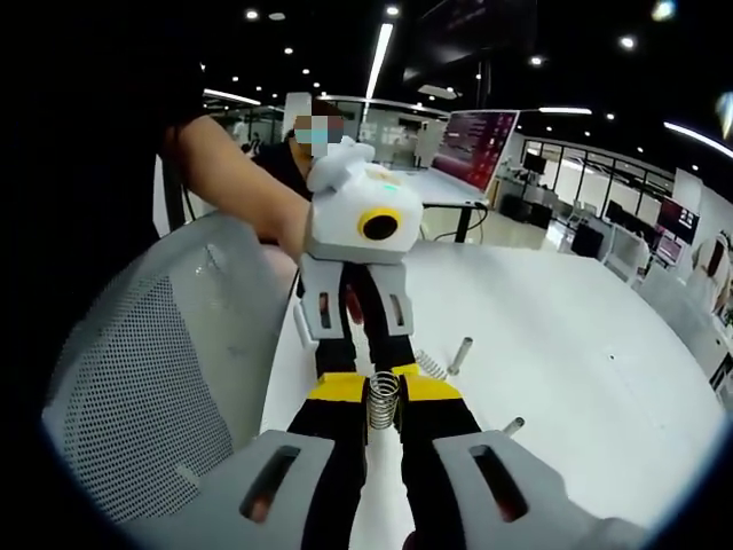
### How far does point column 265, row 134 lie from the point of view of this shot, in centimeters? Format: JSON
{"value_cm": 460.4}

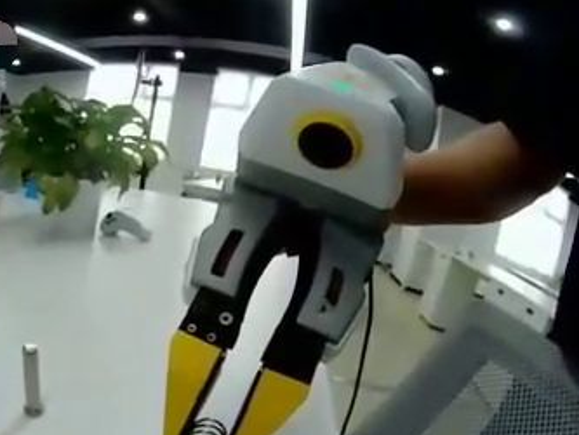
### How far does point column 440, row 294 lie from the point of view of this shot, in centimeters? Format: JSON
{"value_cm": 354.7}

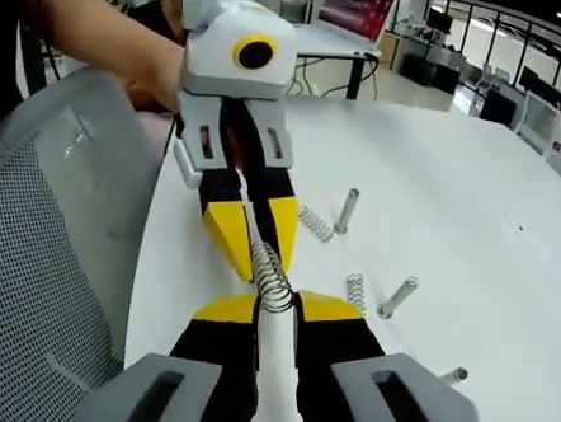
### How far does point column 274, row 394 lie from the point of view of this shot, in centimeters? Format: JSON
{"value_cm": 17.7}

